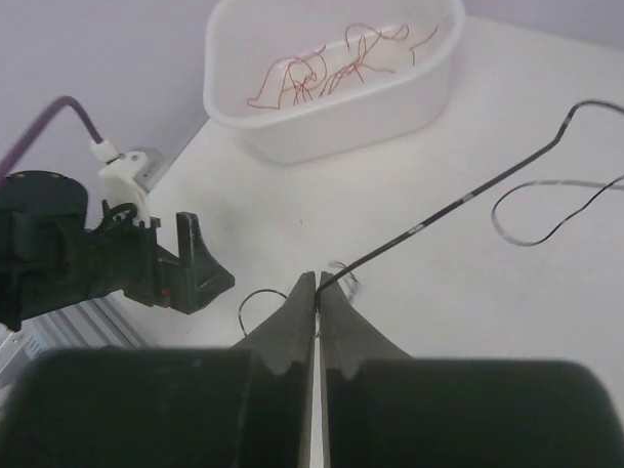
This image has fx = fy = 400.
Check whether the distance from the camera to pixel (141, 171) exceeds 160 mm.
yes
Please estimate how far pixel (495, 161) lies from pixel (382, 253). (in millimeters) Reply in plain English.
Just about 199 mm.
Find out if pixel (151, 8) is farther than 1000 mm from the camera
no
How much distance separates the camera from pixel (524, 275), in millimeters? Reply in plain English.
Somewhere near 470 mm.
